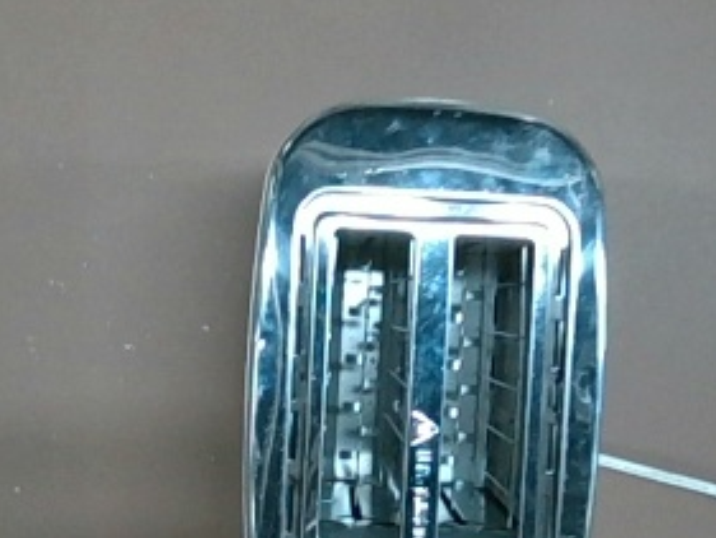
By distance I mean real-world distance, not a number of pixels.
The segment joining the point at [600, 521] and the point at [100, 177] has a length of 37.4 centimetres.
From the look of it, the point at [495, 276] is 48.9 centimetres from the camera.
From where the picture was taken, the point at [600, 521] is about 60.6 centimetres away.
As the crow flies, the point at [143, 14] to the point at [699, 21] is 34.2 centimetres.
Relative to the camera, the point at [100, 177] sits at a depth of 60.4 centimetres.
